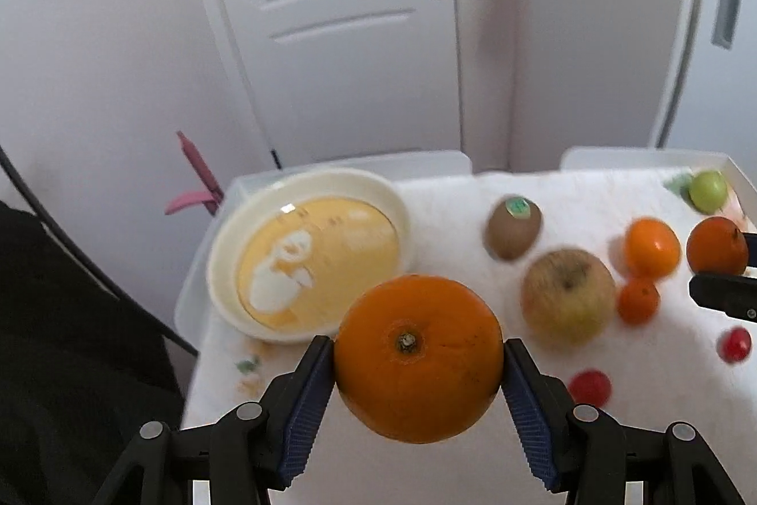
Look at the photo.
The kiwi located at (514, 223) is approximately 4 cm in width.
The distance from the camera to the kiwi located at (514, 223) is 29 cm.
